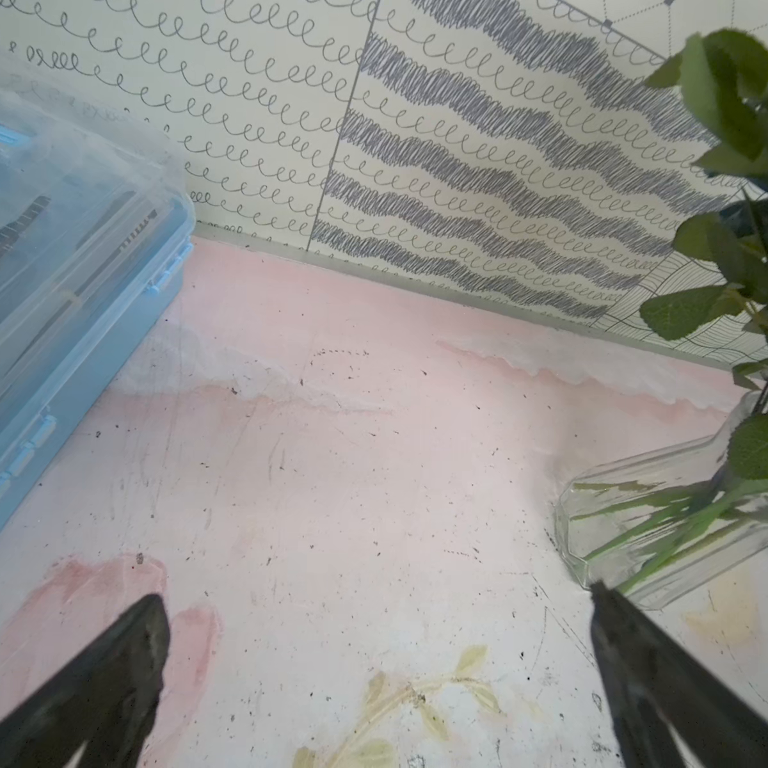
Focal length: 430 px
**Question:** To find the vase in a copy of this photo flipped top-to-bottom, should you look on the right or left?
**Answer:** Right

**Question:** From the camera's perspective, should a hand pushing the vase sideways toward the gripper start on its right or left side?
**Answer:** Right

